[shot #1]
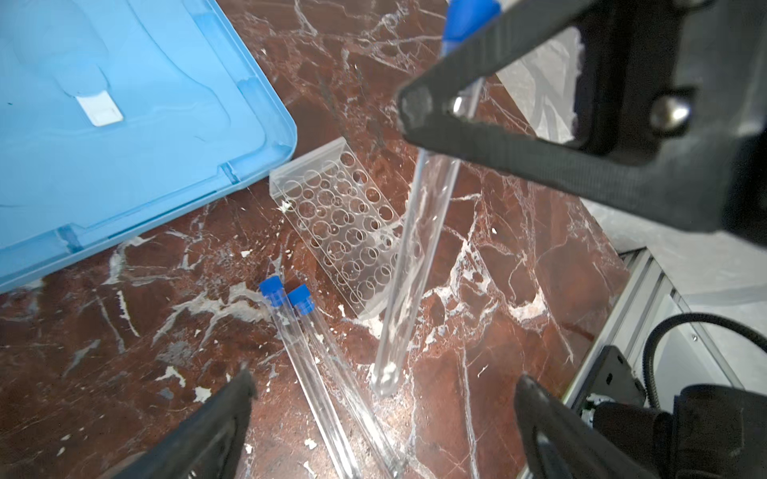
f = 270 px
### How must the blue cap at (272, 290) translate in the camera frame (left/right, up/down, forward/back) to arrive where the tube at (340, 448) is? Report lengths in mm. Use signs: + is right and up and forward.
+51, -110, -3

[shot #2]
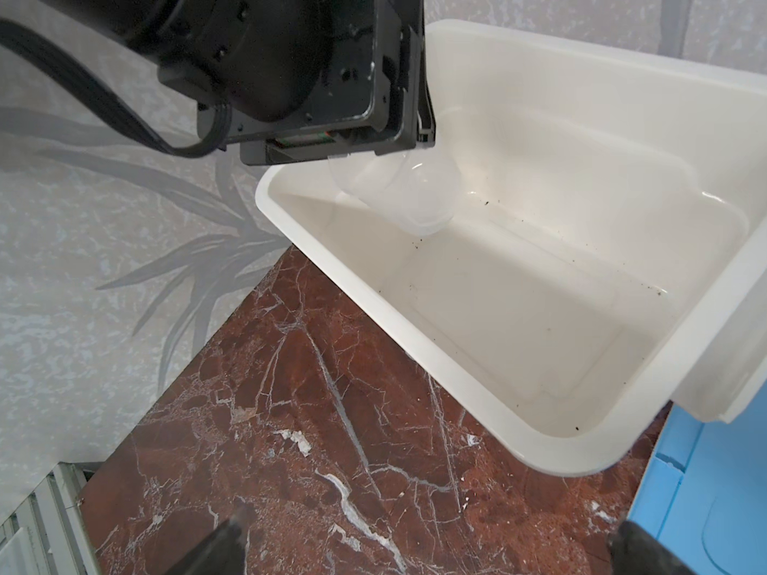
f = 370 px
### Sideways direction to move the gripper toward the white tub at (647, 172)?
right

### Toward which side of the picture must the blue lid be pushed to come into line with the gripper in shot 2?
left

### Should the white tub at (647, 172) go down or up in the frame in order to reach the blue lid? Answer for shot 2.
down

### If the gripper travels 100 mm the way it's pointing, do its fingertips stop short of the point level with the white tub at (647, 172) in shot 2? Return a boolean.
True

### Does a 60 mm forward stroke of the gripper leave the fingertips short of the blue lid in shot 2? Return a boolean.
True

